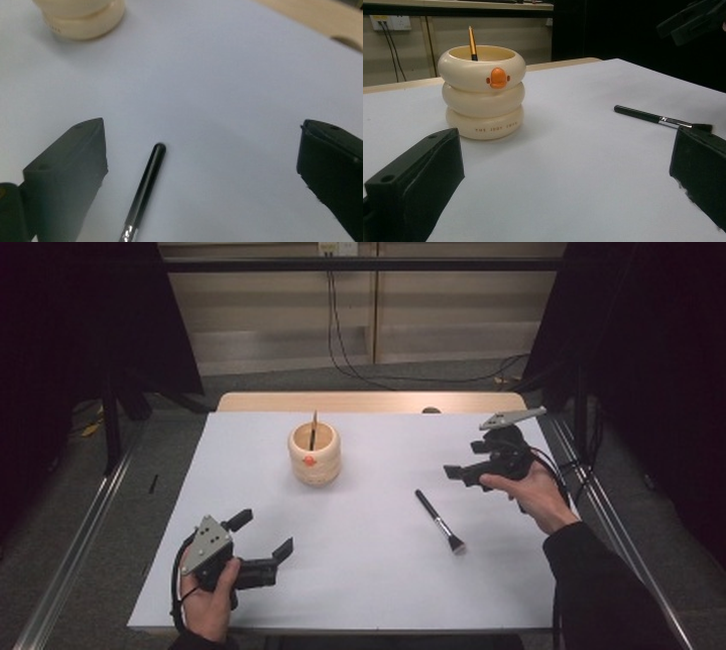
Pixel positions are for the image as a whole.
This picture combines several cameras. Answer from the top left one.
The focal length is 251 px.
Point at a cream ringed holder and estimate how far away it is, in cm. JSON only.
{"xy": [76, 7], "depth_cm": 26.7}
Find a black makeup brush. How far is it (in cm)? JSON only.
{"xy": [143, 197], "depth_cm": 20.2}
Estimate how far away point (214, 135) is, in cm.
23.7
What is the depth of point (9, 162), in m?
0.231
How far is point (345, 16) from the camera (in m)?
0.342
